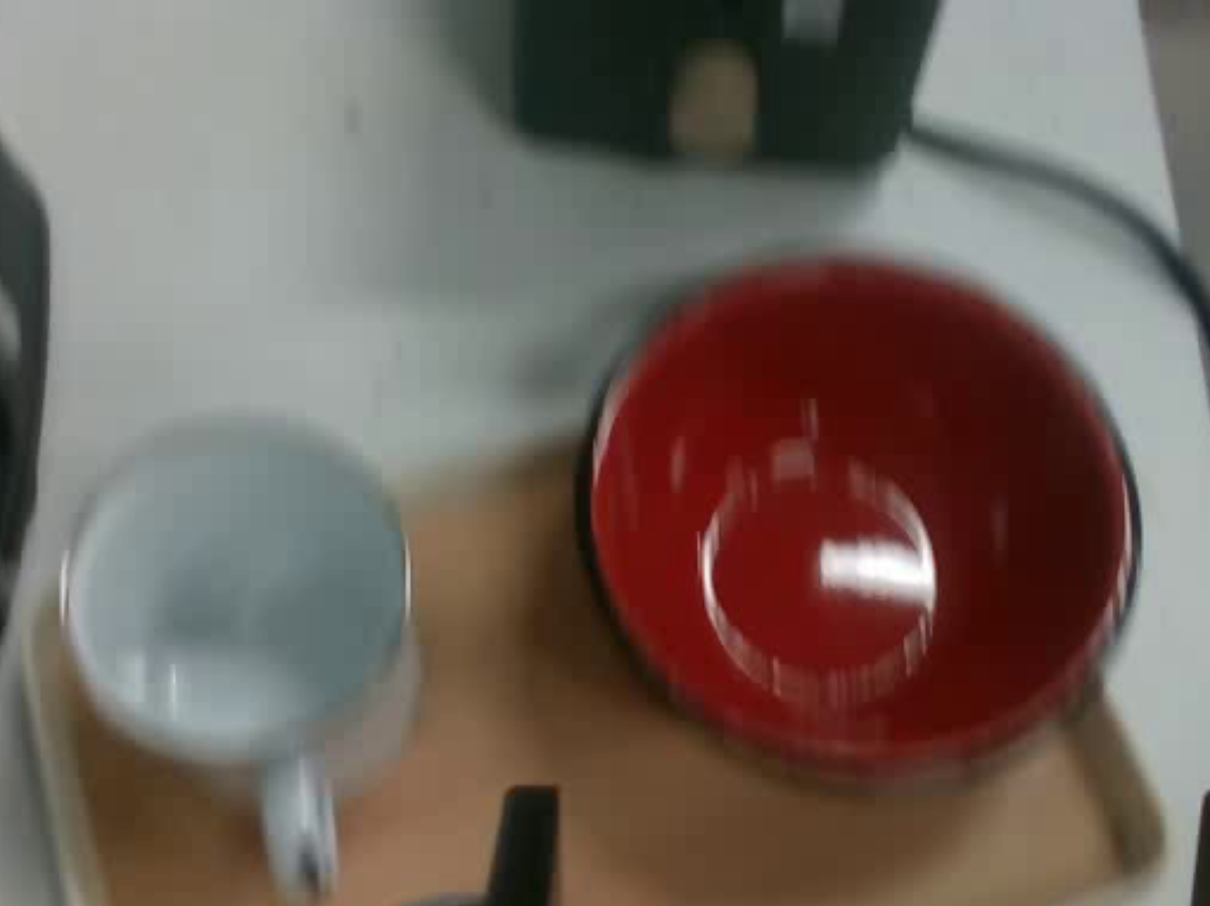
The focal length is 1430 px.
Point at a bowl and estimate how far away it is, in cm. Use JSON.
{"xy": [855, 508], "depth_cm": 45.6}
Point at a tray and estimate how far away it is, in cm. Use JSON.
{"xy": [584, 831], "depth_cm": 42.5}
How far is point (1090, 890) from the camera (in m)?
0.426
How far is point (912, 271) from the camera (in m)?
0.417
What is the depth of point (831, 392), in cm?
44.9
